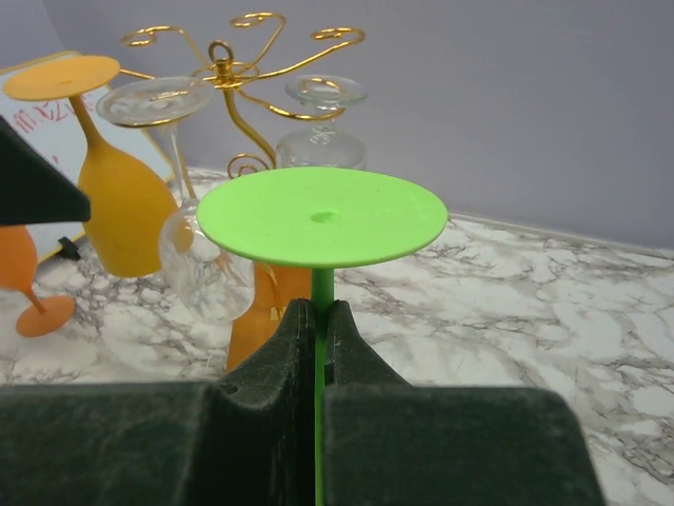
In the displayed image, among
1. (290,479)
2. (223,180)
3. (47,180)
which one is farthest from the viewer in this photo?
(223,180)

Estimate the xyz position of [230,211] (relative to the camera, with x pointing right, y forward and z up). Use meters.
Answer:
(-0.033, 0.122, 0.013)

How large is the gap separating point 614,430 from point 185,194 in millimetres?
473

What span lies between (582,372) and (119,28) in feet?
3.023

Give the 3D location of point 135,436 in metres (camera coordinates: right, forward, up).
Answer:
(-0.015, 0.030, -0.013)

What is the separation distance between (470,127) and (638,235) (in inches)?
12.67

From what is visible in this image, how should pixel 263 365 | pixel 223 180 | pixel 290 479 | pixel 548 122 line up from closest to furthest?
pixel 290 479 < pixel 263 365 < pixel 548 122 < pixel 223 180

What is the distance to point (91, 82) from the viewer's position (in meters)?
0.278

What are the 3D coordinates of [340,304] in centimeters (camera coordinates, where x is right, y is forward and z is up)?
(0.0, 13.6, -1.6)

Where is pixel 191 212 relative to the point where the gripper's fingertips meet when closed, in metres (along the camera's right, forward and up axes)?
(-0.102, 0.148, 0.051)

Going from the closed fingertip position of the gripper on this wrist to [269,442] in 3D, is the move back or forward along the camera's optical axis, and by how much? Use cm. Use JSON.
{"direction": "back", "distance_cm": 10.1}

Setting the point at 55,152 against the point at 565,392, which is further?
the point at 55,152

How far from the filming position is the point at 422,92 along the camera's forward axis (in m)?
0.627

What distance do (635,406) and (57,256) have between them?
0.839m

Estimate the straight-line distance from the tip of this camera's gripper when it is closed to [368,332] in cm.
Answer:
39.6

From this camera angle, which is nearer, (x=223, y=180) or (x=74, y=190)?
(x=74, y=190)

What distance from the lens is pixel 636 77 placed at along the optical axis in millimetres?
520

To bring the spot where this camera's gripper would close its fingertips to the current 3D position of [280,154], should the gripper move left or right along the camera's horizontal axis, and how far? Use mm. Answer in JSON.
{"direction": "left", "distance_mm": 37}

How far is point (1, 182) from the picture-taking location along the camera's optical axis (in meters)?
0.197

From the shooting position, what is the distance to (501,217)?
0.717 metres

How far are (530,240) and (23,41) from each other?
978mm

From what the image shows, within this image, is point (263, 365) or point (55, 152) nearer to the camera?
point (263, 365)

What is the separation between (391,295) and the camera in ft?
1.917

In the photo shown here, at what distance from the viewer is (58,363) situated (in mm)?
515

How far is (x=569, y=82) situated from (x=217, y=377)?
23.39 inches

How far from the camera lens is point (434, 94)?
0.623 metres

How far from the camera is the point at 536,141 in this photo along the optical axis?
61.5cm
